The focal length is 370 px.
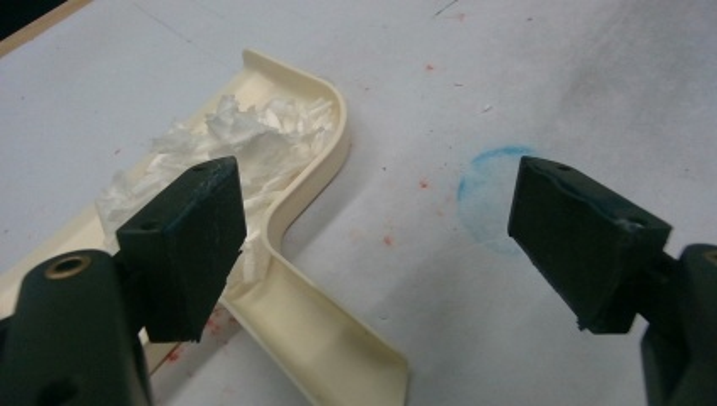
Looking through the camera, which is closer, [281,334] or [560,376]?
[560,376]

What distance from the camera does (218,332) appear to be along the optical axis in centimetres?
14.0

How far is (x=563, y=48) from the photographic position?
179 mm

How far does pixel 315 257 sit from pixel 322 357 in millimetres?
38

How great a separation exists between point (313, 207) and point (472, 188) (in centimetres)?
6.8

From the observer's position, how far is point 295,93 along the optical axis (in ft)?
0.64

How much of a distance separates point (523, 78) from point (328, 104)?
0.307 ft

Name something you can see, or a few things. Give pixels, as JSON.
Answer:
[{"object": "faint blue ring", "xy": [494, 197]}]

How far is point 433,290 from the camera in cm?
13.3

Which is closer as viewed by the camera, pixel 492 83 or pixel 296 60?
pixel 492 83

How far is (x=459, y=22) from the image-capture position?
205mm

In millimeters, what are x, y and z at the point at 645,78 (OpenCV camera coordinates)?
(125, -55, 159)

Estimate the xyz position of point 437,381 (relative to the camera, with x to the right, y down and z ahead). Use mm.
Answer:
(25, 57, 117)

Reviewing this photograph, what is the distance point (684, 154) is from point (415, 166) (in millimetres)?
102

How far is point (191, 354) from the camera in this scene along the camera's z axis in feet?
0.45

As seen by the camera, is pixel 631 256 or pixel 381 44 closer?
pixel 631 256

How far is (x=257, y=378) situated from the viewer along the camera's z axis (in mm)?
129

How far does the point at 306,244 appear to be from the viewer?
15.3 cm
